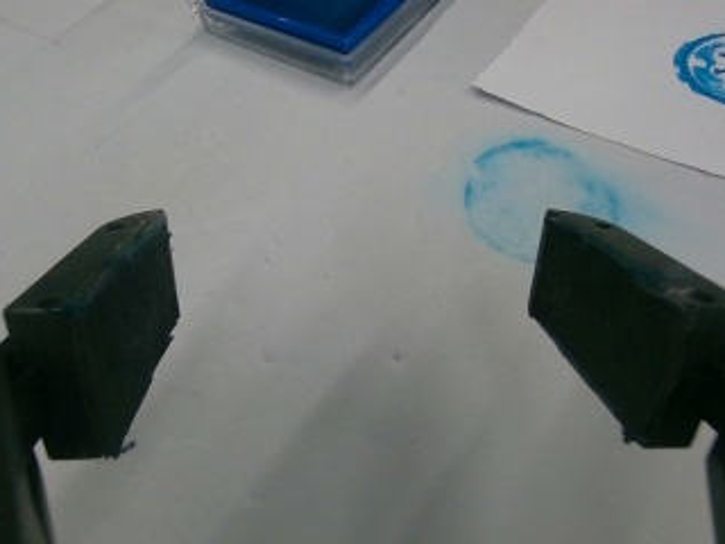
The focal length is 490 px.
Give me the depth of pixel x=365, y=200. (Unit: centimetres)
16.4
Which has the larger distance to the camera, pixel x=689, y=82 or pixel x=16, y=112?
pixel x=16, y=112
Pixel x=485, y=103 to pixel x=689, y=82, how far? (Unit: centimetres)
6.9
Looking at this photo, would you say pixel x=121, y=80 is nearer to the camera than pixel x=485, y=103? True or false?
False.
